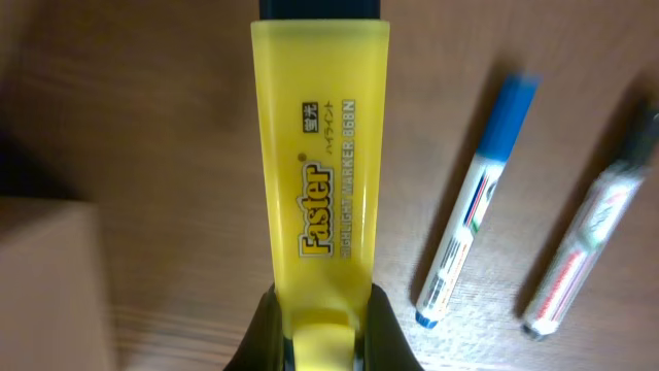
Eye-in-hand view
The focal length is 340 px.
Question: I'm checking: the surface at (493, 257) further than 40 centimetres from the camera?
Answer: nope

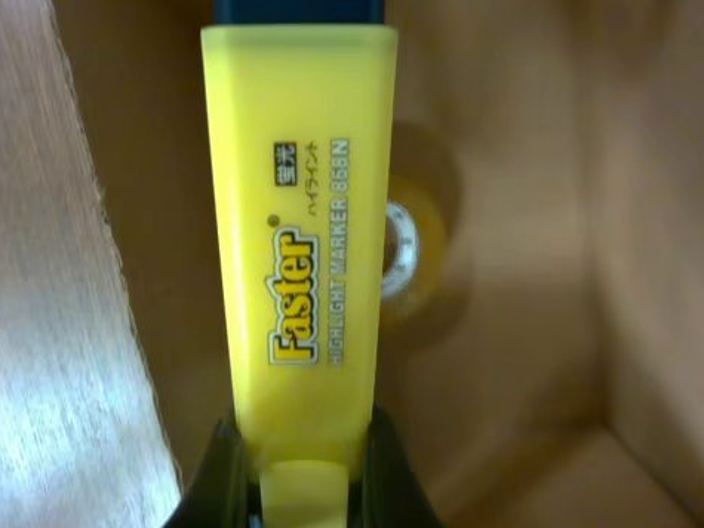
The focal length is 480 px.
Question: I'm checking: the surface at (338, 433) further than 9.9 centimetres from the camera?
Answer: nope

